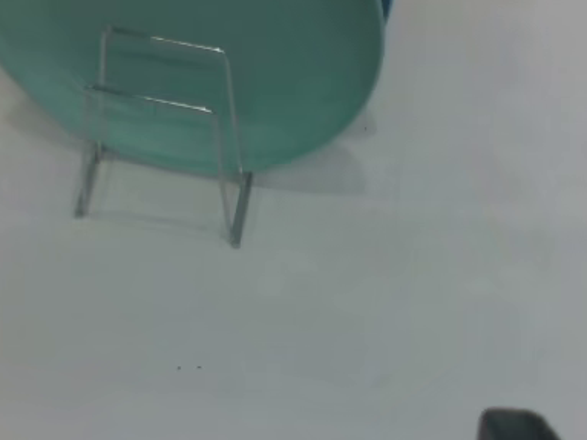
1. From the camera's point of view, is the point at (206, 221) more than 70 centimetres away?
No.
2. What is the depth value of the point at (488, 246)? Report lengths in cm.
Roughly 50.1 centimetres.
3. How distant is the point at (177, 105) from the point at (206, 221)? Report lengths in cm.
Roughly 6.3 centimetres.
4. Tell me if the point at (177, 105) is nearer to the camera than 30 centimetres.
No.
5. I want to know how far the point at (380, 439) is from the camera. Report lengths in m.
Roughly 0.437 metres.
